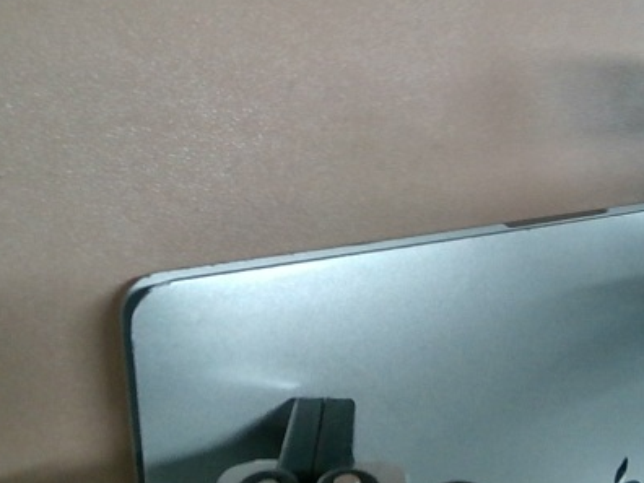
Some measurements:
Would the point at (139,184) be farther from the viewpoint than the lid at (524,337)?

no

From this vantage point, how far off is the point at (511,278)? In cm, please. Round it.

It's roughly 22 cm from the lens.

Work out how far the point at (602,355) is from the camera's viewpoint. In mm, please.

About 237 mm from the camera.

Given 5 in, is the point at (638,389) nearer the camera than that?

no

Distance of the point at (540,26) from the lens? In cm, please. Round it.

Roughly 23 cm from the viewpoint.

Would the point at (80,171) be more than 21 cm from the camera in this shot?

no

